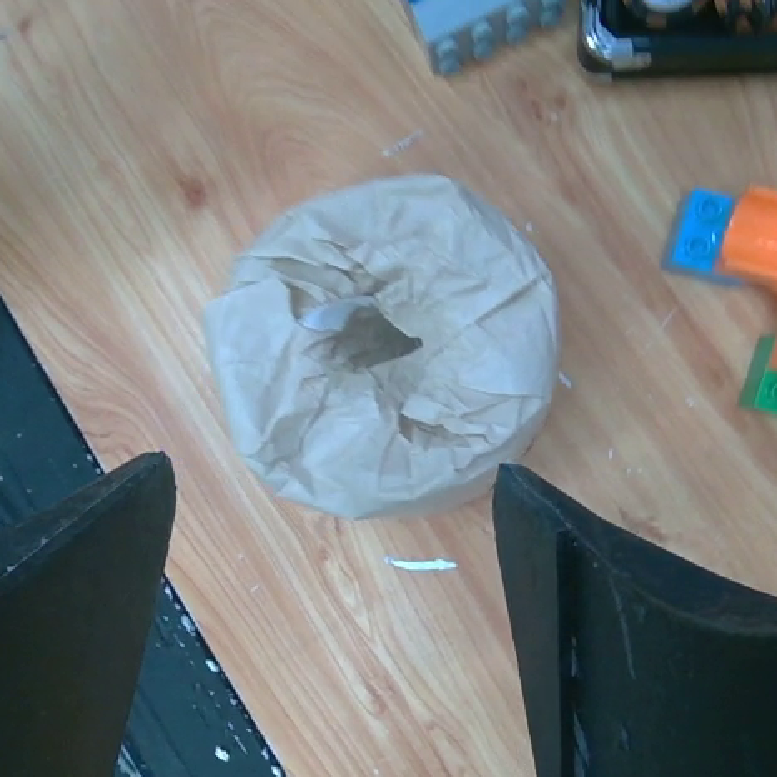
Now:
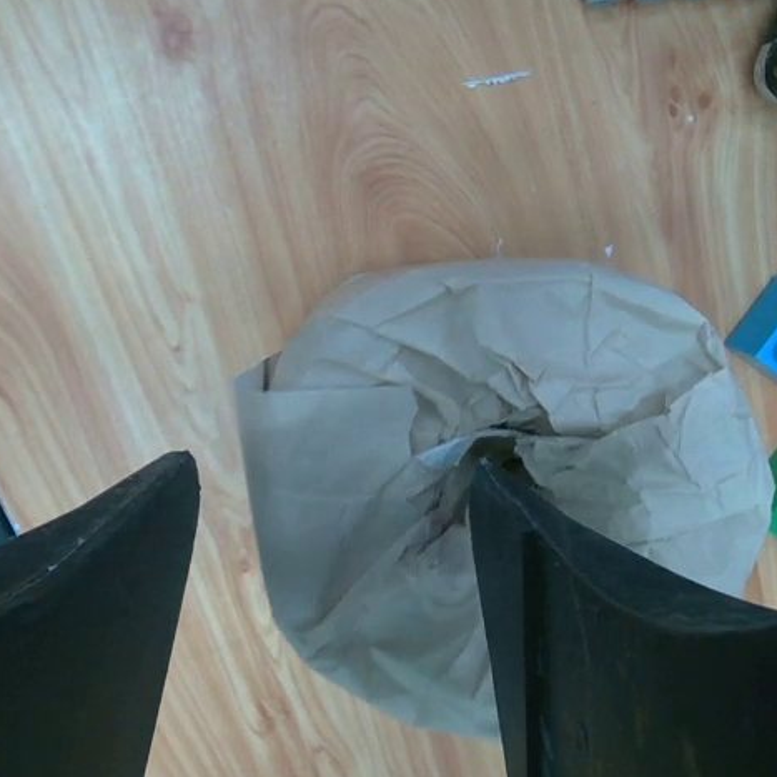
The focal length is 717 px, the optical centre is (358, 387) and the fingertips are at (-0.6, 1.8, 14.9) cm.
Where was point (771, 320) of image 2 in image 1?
[675, 231]
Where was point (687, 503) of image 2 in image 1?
[473, 291]
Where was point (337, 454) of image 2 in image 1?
[242, 334]
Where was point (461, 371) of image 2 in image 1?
[310, 261]
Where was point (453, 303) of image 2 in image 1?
[294, 224]
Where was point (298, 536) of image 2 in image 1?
[236, 389]
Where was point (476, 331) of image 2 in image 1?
[306, 232]
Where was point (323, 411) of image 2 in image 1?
[232, 307]
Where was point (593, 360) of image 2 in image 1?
[388, 228]
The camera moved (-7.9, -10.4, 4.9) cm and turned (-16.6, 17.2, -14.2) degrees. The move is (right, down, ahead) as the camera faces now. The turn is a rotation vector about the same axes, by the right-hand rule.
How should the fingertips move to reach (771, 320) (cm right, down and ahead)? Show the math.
Match in image 1: (675, 231)
Lens distortion: small
Without the rotation = (675, 231) rotated by (16.6, -17.2, 14.2) degrees = (513, 80)
Parallax in x = 513 - 771 = -258 px
Pixels from centre = 513 - 358 = 155 px
Depth = (focal length * move right - pixels from centre * move ahead) / parallax = (717 * (-7.9) - 155 * 4.9) / (-258) = (-5664.3 - 759.5) / (-258) = -6423.8 / (-258) = 24.9 cm
Right of the camera ≈ 14.5 cm
Down from the camera ≈ -2.3 cm
Offset = (right, down, depth) - fingertips = (14.5, -2.3, 24.9) - (-0.6, 1.8, 14.9) = (15.1, -4.1, 10.0) cm
Is that point where the fingertips would close? no
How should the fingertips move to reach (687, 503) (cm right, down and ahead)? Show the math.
Match in image 1: (473, 291)
Lens distortion: small
Without the rotation = (473, 291) rotated by (16.6, -17.2, 14.2) degrees = (306, 74)
Parallax in y = 74 - 503 = -429 px
Pixels from centre = 74 - 387 = -313 px
Depth = (focal length * move down - pixels from centre * move ahead) / parallax = (717 * (-10.4) - (-313) * 4.9) / (-429) = (-7456.8 - (-1533.7)) / (-429) = -5923.1 / (-429) = 13.8 cm
Right of the camera = (x - centre x) * depth / focal length = (687 - 358) * 13.8 / 717 = 6.3 cm
Down from the camera = (y - centre y) * depth / focal length = (503 - 387) * 13.8 / 717 = 2.2 cm
Offset = (right, down, depth) - fingertips = (6.3, 2.2, 13.8) - (-0.6, 1.8, 14.9) = (6.9, 0.4, -1.1) cm
Is that point where the fingertips would close? no
